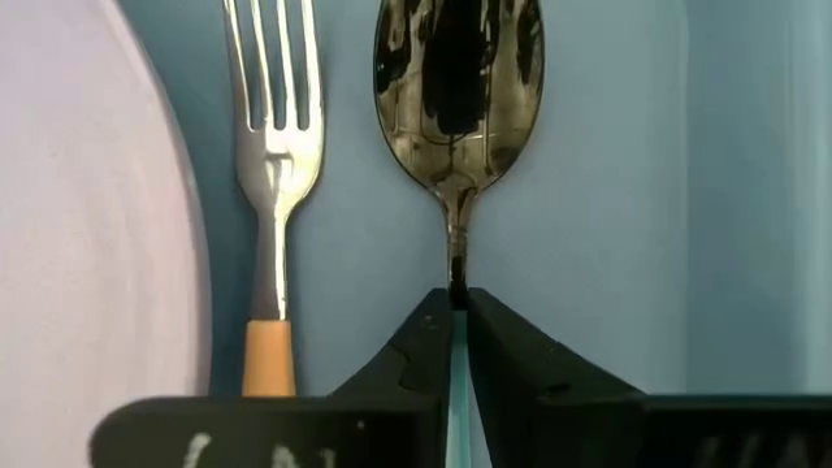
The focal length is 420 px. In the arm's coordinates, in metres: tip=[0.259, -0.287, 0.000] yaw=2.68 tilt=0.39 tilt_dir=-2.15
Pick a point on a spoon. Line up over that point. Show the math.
Spoon: pixel (458, 78)
Where the gripper would land: (455, 308)
Error right in the image ≈ 0.000 m
Error up in the image ≈ 0.058 m
Image right, in the arm's axes = (cos(yaw), sin(yaw)) = (cos(2.68), sin(2.68)) = (-0.895, 0.445)
Image up, in the arm's axes = (-sin(yaw), cos(yaw)) = (-0.445, -0.895)
Move = error right * image right + error up * image up = 0.000 * (-0.895, 0.445) + 0.058 * (-0.445, -0.895) = (-0.026, -0.052) m
Goal = tip + move = (0.259, -0.287) + (-0.026, -0.052) = (0.233, -0.339) m
Length of the move = sqrt((-0.026)^2 + (-0.052)^2) = 0.058 m
Lined up already (within 0.02 m)? 0.058 >= 0.02, so no
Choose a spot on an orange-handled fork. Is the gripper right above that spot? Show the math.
Orange-handled fork: pixel (274, 156)
Where the gripper would land: (455, 308)
Error right in the image ≈ -0.049 m
Error up in the image ≈ 0.042 m
Image right, in the arm's axes = (cos(yaw), sin(yaw)) = (cos(2.68), sin(2.68)) = (-0.895, 0.445)
Image up, in the arm's axes = (-sin(yaw), cos(yaw)) = (-0.445, -0.895)
Move = error right * image right + error up * image up = -0.049 * (-0.895, 0.445) + 0.042 * (-0.445, -0.895) = (0.025, -0.059) m
Goal = tip + move = (0.259, -0.287) + (0.025, -0.059) = (0.284, -0.346) m
Length of the move = sqrt(0.025^2 + (-0.059)^2) = 0.064 m
Lined up (within 0.02 m)? 0.064 >= 0.02, so no
